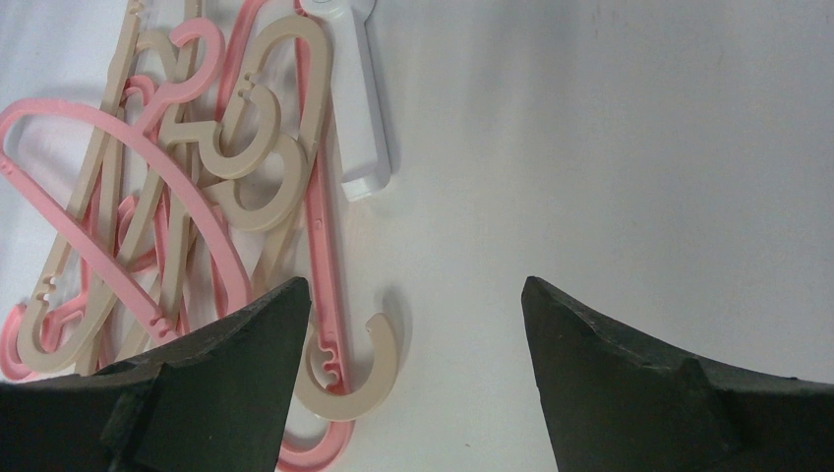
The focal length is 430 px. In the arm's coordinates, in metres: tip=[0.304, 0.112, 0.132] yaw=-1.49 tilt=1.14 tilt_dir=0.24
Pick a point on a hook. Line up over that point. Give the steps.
Hook: at (334, 407)
Going straight down, the gripper lands at: (481, 304)
Gap right in the image ≈ -0.090 m
Gap up in the image ≈ -0.062 m
Image right, in the arm's axes = (cos(yaw), sin(yaw)) = (cos(-1.49), sin(-1.49)) = (0.081, -0.997)
Image up, in the arm's axes = (-sin(yaw), cos(yaw)) = (0.997, 0.081)
Move = gap right × image right + gap up × image up = -0.090 × (0.081, -0.997) + (-0.062) × (0.997, 0.081) = (-0.069, 0.085) m
New position = tip + move = (0.304, 0.112) + (-0.069, 0.085) = (0.235, 0.197) m
Distance to move = √((-0.069)² + 0.085²) = 0.109 m
Lined up before the move (within 0.02 m)? 0.109 ≥ 0.02, so no
